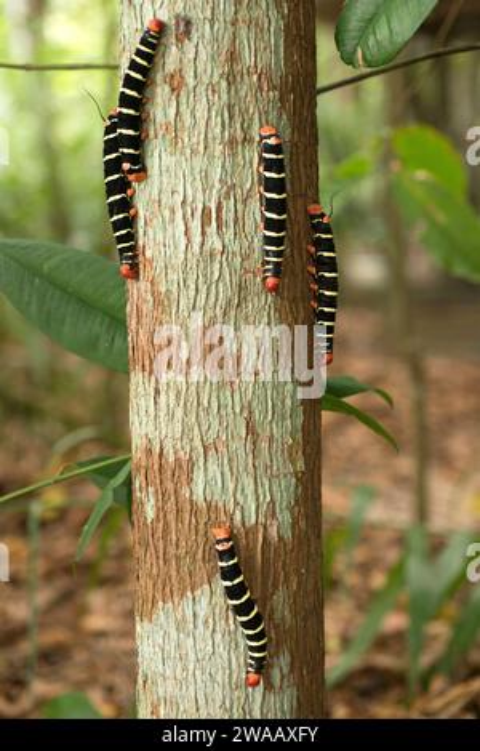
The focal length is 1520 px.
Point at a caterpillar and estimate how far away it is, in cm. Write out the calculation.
Position in the image: (119, 199)
Edge pixels: (109, 114), (130, 277)
Size in the image = √((130 - 109)² + (277 - 114)²) = 164 px
Physical size ≈ 11.9 cm
Distance = focal length · physical size / size in the image = 1520 · 11.9 / 164 = 110.3 cm
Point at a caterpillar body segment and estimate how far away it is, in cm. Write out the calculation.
Position in the image: (272, 205)
Edge pixels: (271, 125), (274, 293)
Size in the image = √((274 - 271)² + (293 - 125)²) = 168 px
Physical size ≈ 11.9 cm
Distance = focal length · physical size / size in the image = 1520 · 11.9 / 168 = 107.7 cm
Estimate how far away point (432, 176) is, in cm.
155.8
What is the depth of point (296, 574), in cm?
111.9
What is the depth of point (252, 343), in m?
1.085
